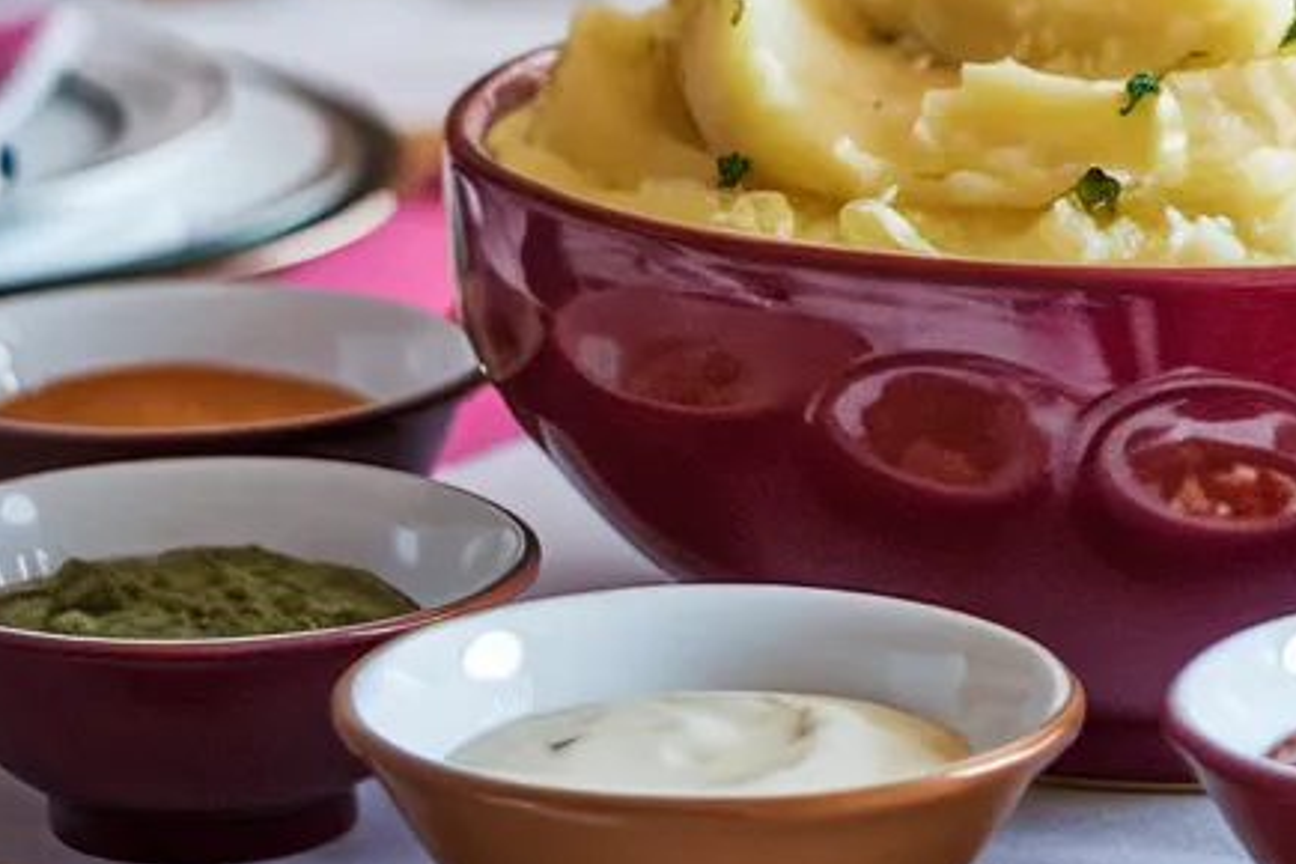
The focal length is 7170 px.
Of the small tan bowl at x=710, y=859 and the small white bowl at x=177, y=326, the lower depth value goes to the small tan bowl.
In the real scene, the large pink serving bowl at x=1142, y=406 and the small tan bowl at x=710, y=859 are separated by 0.13 m, point to point.
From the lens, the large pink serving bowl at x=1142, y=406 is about 1.23 m away.
